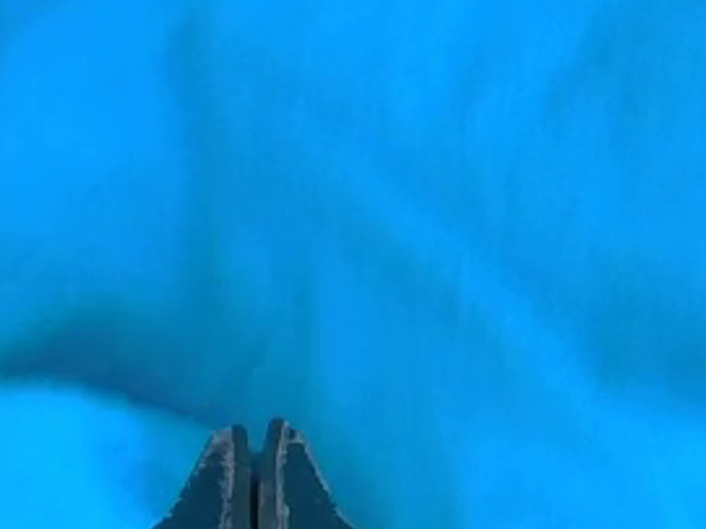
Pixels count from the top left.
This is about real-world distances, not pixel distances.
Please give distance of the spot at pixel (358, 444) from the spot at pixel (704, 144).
8.8 cm
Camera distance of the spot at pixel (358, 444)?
20.8 cm
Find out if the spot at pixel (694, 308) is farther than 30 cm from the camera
No
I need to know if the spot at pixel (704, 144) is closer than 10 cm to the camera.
No
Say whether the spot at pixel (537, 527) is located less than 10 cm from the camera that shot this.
No
